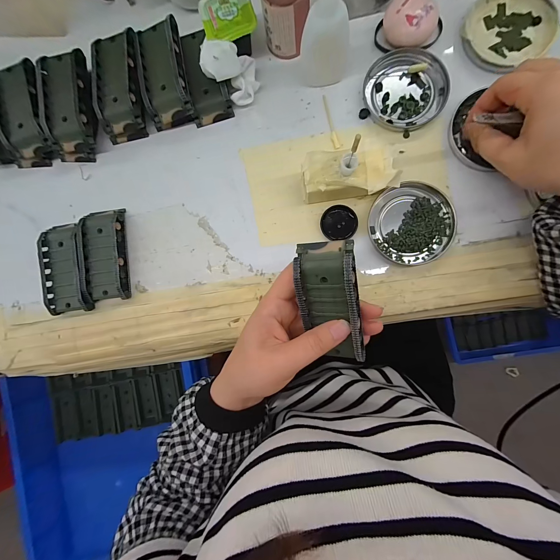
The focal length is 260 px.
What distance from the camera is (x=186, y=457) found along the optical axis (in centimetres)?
23.1

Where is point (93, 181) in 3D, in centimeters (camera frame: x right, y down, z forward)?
(-21.2, -11.1, 29.9)

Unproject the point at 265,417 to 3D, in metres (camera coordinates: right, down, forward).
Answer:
(-0.015, 0.137, 0.263)

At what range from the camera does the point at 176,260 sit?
0.933ft

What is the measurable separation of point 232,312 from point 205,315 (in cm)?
2.8

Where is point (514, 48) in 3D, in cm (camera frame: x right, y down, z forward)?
(23.0, -22.7, 25.8)

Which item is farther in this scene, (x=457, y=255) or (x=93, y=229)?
(x=93, y=229)

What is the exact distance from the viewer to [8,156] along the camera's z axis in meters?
0.294

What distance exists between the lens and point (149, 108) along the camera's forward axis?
268mm

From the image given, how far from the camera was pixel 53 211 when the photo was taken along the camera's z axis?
29.9 cm

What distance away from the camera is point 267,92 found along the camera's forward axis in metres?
0.278

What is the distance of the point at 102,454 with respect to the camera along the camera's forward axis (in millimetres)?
594

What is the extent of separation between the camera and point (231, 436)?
23.9 cm

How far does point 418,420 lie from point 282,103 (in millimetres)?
325

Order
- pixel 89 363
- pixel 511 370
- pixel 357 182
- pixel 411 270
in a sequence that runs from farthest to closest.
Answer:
pixel 511 370 → pixel 89 363 → pixel 411 270 → pixel 357 182

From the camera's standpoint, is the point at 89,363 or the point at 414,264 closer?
the point at 414,264

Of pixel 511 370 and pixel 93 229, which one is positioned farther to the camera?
pixel 511 370

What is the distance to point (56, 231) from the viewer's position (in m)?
0.294

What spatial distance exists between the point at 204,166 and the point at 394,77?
21.5 cm

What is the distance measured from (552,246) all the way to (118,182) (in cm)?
42.0

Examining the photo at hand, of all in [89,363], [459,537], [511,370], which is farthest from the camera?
[511,370]

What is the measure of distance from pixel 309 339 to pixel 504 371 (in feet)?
3.643

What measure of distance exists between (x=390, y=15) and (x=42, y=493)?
896mm
